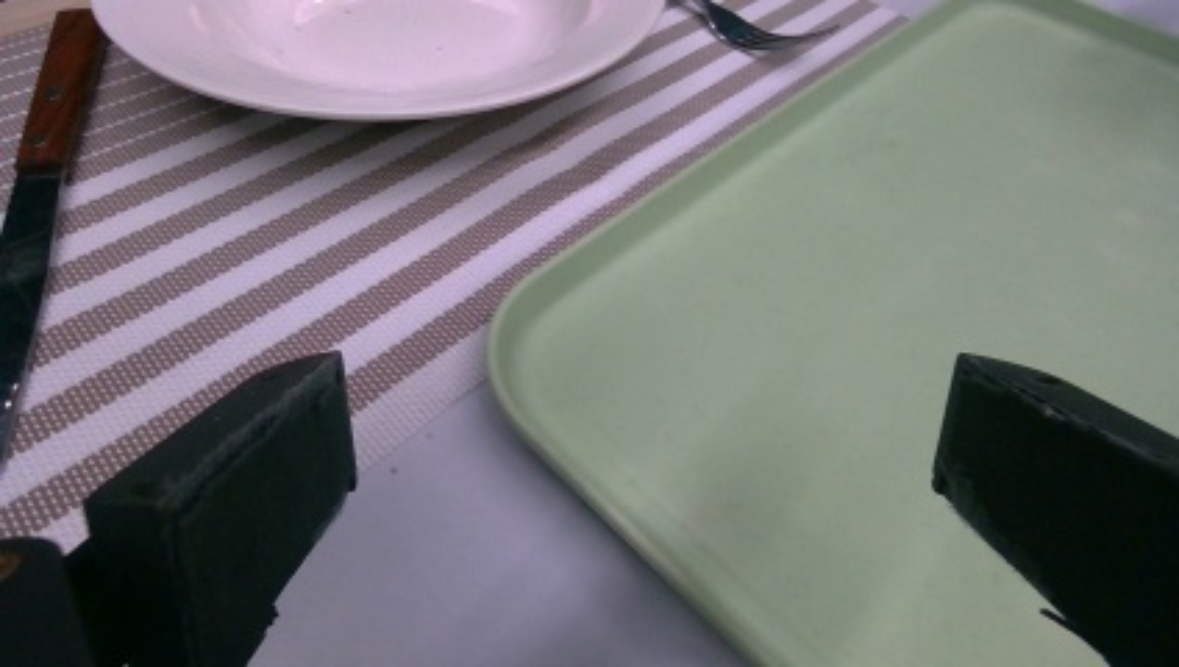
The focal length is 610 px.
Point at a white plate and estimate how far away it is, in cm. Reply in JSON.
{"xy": [326, 59], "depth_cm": 23.9}
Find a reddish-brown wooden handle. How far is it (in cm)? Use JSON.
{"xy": [70, 65], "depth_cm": 22.0}
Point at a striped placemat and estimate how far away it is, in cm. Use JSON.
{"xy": [276, 237], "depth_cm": 19.1}
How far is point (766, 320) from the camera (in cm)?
18.5
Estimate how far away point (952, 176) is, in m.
0.235
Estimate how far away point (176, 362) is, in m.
0.163
